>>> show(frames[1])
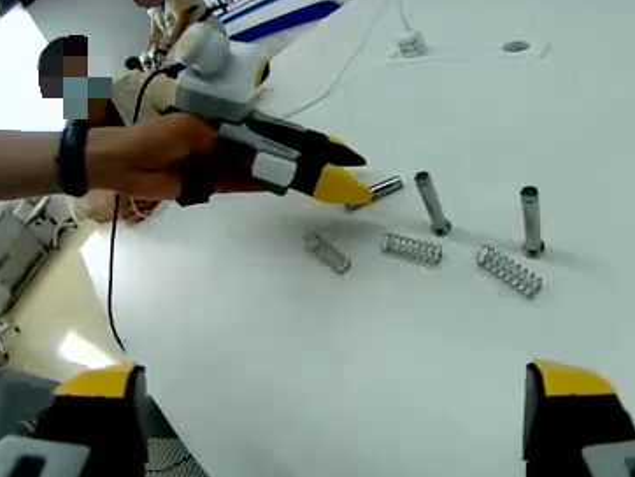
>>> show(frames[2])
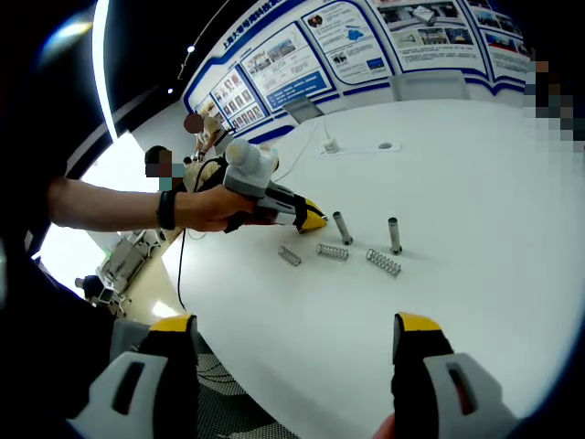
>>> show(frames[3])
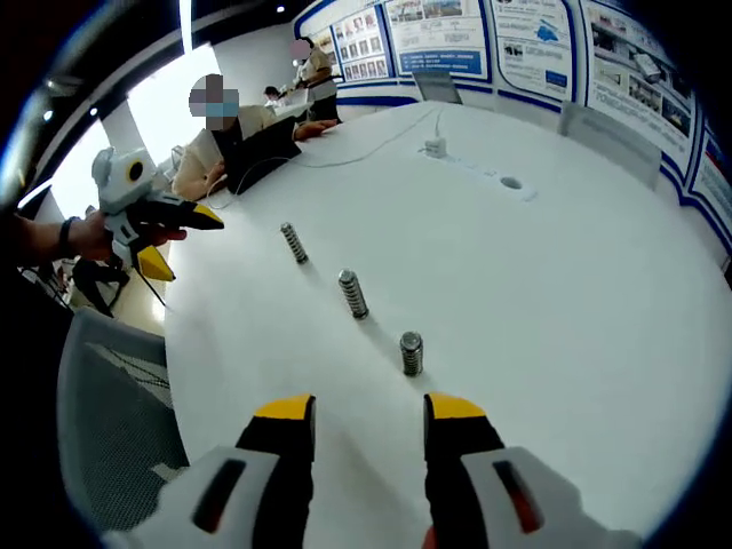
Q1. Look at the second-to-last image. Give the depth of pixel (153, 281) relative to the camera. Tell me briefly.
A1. The range from the camera to pixel (153, 281) is 92.9 inches.

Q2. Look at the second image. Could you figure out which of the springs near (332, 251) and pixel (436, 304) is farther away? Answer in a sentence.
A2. For the springs near (332, 251) versus pixel (436, 304), the deeper object is the springs near (332, 251).

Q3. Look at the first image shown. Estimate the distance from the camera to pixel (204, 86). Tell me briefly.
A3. The camera depth at pixel (204, 86) is 10.1 inches.

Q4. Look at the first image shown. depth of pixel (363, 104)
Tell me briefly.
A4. The camera sees pixel (363, 104) at a depth of 19.1 inches.

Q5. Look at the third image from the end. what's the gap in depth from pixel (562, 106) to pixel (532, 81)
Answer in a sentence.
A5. Along the depth axis, pixel (532, 81) lies beyond pixel (562, 106) by 1.8 inches.

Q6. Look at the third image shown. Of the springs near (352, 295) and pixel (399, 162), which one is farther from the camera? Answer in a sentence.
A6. Between pixel (399, 162) and the springs near (352, 295), the more distant from the lens is pixel (399, 162).

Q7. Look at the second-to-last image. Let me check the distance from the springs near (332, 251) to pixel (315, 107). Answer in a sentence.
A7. The real-world distance between the springs near (332, 251) and pixel (315, 107) is approximately 84.8 inches.

